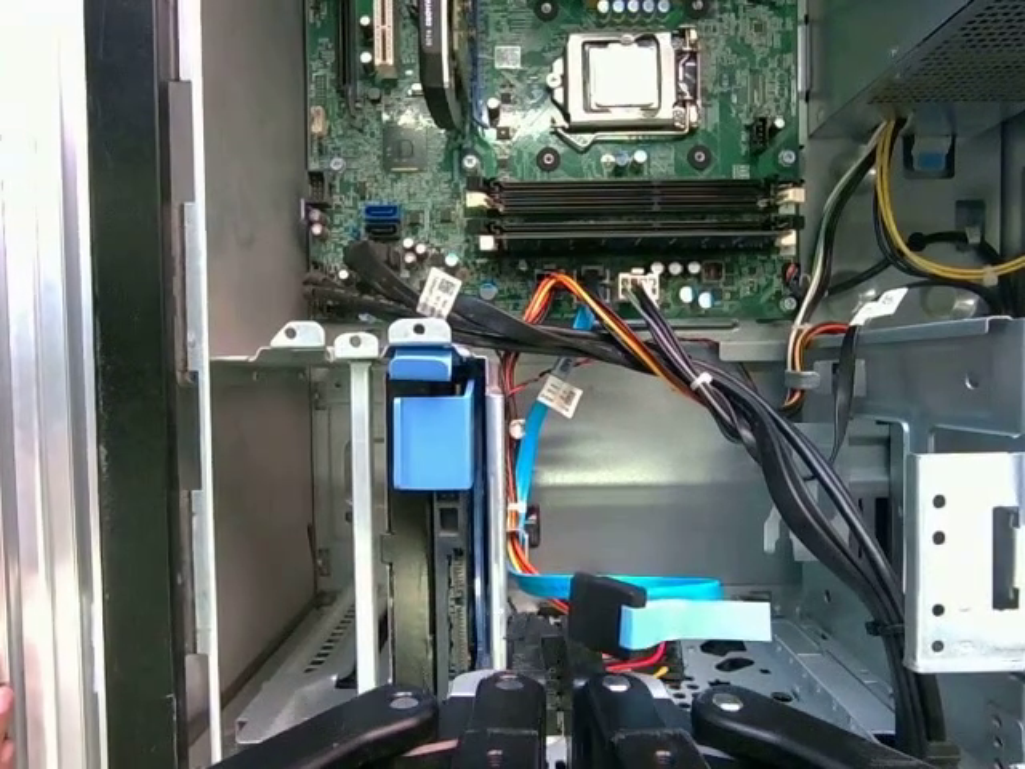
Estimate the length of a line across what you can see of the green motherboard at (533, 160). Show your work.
Actual span ≈ 24.6 cm
Endpoints: (308, 160), (798, 160)
Span in the image = 798 - 308 = 490 px
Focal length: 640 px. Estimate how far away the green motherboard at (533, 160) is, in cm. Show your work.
Depth = focal length · actual span / span in the image = 640 · 24.6 / 490 = 32.1 cm
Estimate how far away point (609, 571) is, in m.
0.340
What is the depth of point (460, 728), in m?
0.109
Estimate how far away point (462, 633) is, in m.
0.188
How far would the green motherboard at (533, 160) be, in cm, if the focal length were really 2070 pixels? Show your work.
Depth = focal length · actual span / span in the image = 2070 · 24.6 / 490 = 103.9 cm
